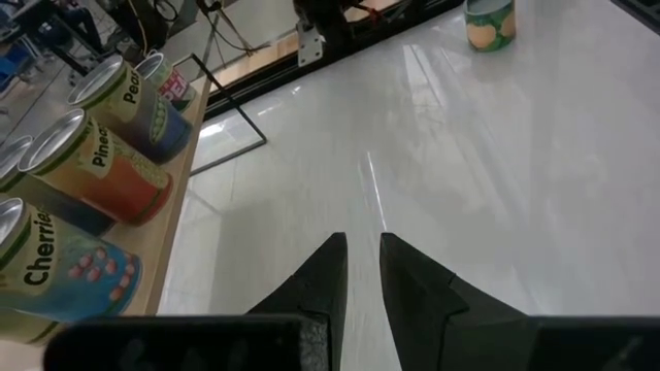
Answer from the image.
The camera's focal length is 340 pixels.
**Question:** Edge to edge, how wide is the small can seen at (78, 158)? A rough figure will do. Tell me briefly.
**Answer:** I'd put it at 6 cm.

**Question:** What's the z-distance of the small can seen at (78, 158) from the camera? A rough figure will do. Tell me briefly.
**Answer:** 26 cm or so.

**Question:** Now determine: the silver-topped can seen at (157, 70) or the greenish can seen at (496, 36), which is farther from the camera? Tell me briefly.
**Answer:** Farther: the greenish can

